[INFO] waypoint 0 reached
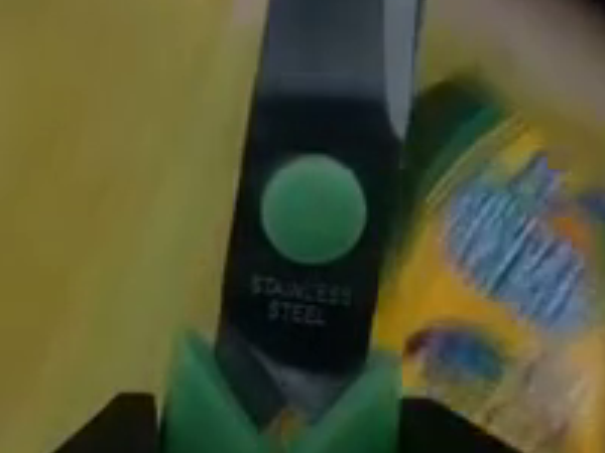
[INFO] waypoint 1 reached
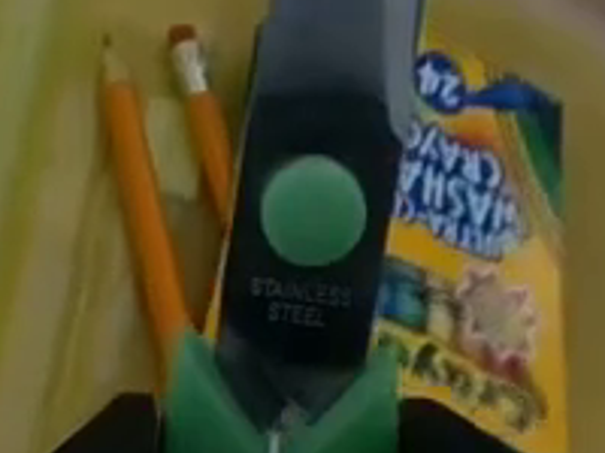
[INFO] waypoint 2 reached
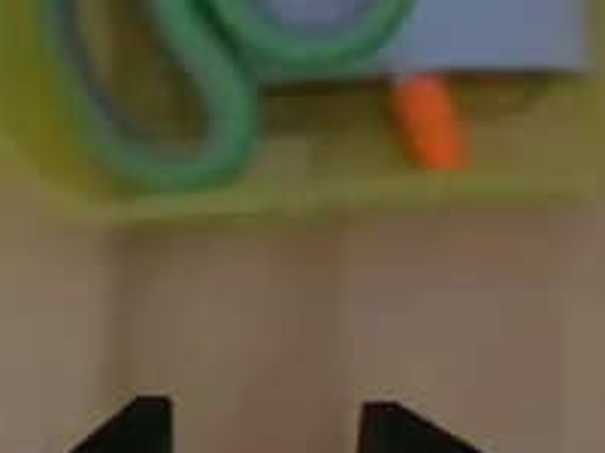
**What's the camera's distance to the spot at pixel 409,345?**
206 millimetres.

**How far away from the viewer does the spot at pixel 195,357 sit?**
200 millimetres.

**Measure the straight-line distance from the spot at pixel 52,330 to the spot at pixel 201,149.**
48 millimetres.

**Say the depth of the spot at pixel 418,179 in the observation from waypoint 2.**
212 millimetres.

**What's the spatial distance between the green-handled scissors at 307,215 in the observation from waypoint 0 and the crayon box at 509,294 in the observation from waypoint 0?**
164 millimetres.

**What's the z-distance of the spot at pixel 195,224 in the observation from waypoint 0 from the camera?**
246 millimetres.

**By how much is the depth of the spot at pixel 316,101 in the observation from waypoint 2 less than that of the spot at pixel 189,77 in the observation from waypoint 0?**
55 millimetres.

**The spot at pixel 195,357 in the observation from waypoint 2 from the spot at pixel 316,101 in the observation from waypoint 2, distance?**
59 millimetres.

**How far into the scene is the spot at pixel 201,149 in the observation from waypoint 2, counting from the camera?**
199 millimetres.

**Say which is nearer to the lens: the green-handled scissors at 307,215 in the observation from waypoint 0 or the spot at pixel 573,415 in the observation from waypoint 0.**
The green-handled scissors at 307,215 in the observation from waypoint 0.

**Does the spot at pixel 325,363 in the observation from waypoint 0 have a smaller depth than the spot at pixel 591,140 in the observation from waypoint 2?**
Yep.

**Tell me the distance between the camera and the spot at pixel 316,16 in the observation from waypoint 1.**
100 millimetres.

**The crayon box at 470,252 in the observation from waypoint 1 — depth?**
212 millimetres.

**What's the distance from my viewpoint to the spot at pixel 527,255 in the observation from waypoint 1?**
221 millimetres.

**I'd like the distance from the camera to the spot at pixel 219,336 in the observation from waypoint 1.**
97 millimetres.

